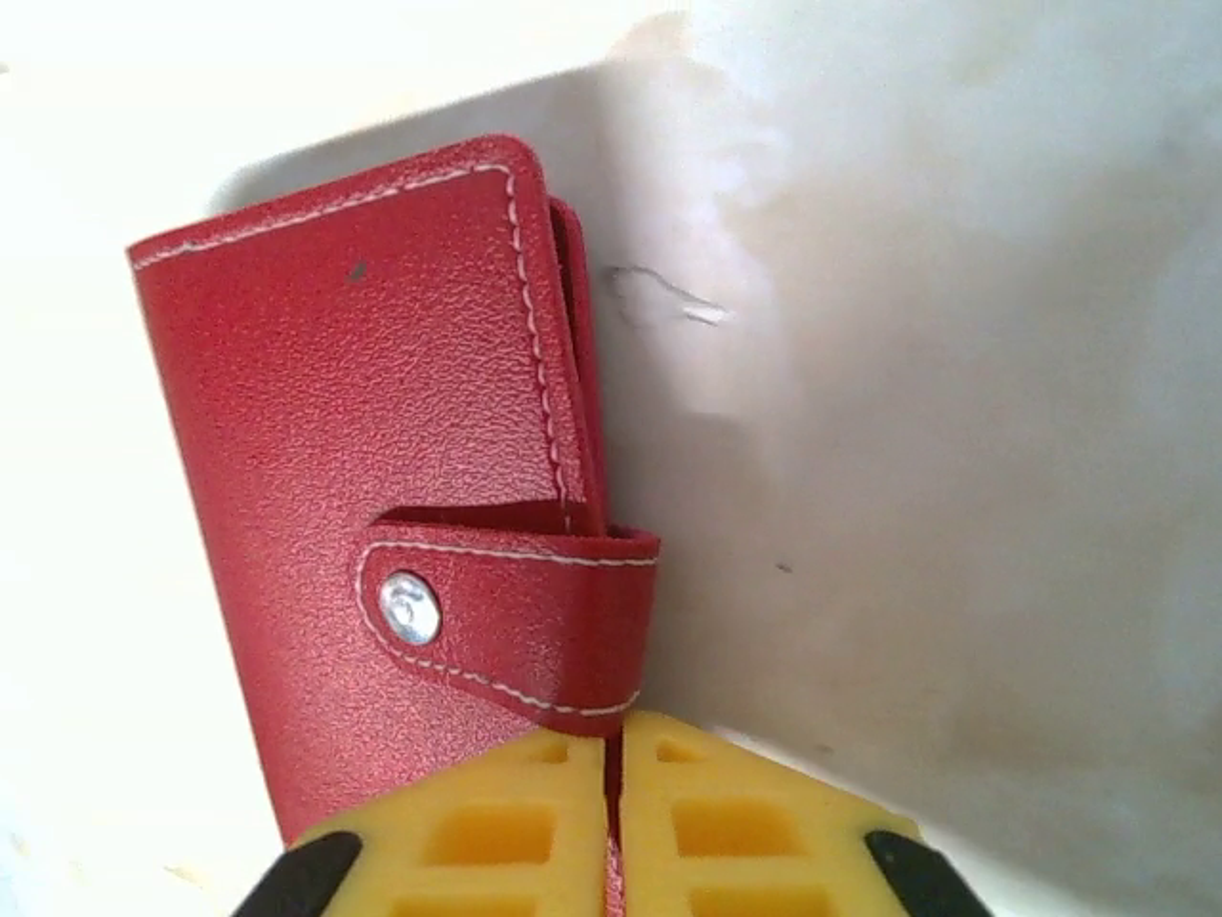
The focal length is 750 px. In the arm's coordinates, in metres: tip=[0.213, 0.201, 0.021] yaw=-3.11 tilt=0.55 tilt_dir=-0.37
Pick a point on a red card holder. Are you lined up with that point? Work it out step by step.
Red card holder: at (371, 339)
Where the gripper would land: (661, 700)
Gap right in the image ≈ -0.028 m
Gap up in the image ≈ 0.050 m
Image right, in the arm's axes = (cos(yaw), sin(yaw)) = (cos(-3.11), sin(-3.11)) = (-1.000, -0.032)
Image up, in the arm's axes = (-sin(yaw), cos(yaw)) = (0.032, -1.000)
Move = gap right × image right + gap up × image up = -0.028 × (-1.000, -0.032) + 0.050 × (0.032, -1.000) = (0.030, -0.049) m
Target = tip + move = (0.213, 0.201) + (0.030, -0.049) = (0.243, 0.152) m
Length of the move = √(0.030² + (-0.049)²) = 0.057 m
Lined up (within 0.02 m)? 0.057 ≥ 0.02, so no
